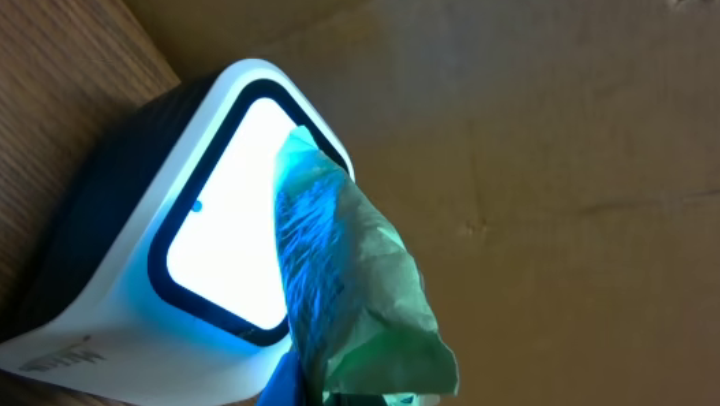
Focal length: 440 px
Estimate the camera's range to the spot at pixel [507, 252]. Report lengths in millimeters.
Approximately 278 millimeters.
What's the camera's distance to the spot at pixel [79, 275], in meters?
Maybe 0.121 meters.
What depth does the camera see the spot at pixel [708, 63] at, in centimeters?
It's roughly 18.6 centimeters from the lens.
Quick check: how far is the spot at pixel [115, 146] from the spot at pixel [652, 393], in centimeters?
Approximately 39.4 centimeters.
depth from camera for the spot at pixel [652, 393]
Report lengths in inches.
13.4 inches.
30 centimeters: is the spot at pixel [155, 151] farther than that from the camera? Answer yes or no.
No.
